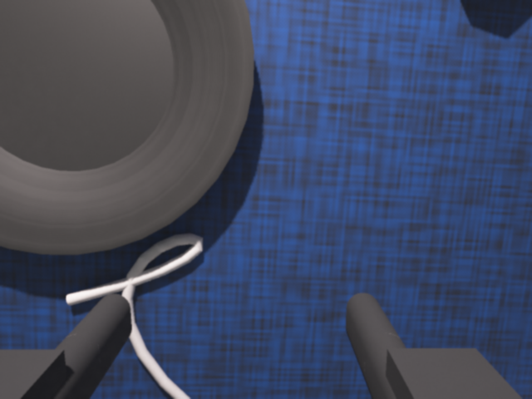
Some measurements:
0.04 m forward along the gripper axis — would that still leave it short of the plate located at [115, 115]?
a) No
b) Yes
b
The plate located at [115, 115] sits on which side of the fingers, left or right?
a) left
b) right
a
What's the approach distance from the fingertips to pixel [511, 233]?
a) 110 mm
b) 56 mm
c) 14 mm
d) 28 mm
a
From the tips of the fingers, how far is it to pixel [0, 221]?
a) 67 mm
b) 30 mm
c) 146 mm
c
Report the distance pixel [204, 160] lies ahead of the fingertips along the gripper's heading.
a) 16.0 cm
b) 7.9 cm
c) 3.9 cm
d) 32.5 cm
b
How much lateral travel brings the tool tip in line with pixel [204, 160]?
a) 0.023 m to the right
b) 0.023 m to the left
b
